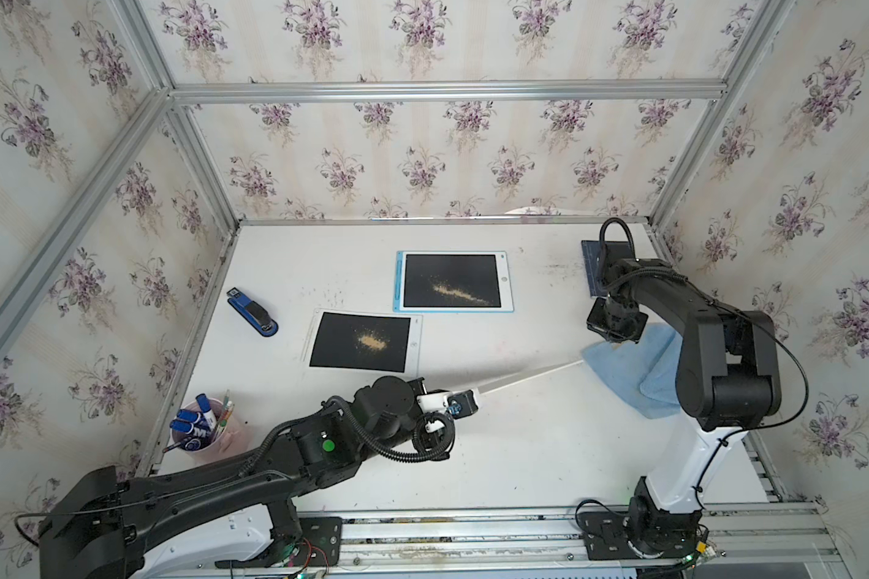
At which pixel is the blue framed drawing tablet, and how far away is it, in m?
(456, 281), 1.106 m
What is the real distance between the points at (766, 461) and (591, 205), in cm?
70.7
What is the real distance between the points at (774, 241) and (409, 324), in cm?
76.3
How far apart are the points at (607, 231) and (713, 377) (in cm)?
40.5
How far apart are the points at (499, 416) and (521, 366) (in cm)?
12.2
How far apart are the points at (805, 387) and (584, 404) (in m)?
0.484
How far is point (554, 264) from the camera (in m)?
1.144
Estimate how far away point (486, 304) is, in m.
1.061
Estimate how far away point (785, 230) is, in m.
0.862
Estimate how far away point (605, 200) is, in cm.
125.7
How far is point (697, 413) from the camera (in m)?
0.522
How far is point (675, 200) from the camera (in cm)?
120.5
